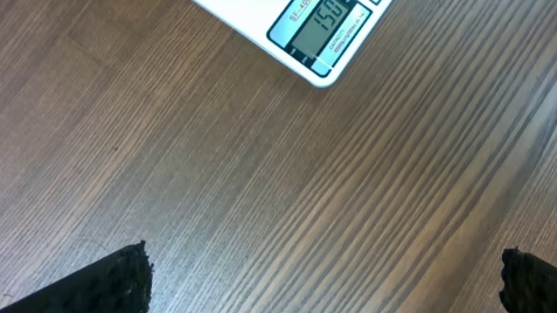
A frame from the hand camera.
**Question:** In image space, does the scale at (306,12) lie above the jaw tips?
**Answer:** yes

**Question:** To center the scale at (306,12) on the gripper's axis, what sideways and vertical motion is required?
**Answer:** 2.2 cm to the left, then 2.9 cm up

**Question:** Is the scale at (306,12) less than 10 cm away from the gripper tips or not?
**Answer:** no

